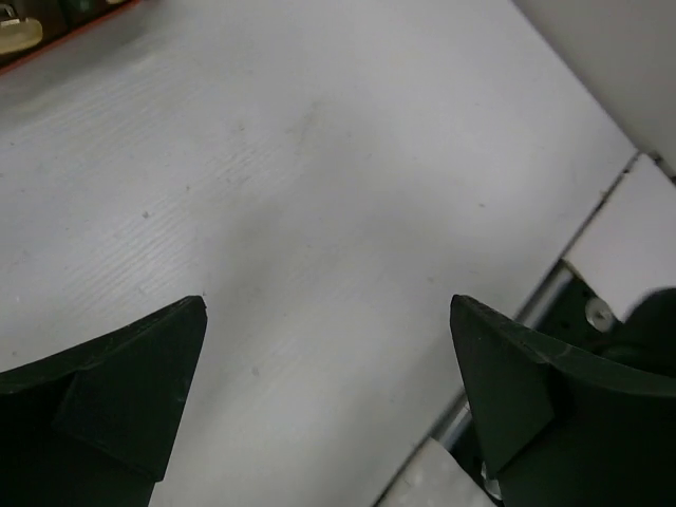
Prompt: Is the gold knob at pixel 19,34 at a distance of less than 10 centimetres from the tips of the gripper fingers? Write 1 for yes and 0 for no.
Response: 0

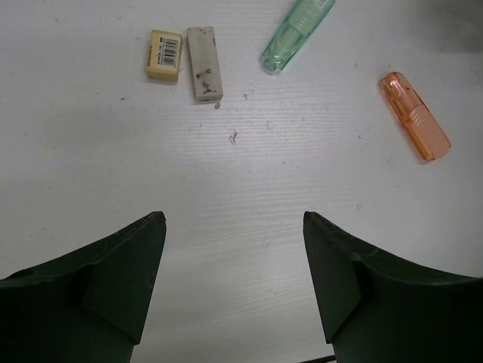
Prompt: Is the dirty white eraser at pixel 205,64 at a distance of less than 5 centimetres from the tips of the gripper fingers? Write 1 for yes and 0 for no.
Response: 0

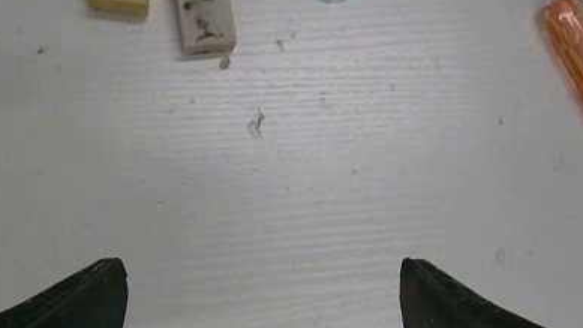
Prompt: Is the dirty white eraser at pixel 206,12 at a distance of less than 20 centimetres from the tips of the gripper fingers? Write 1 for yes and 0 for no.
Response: 1

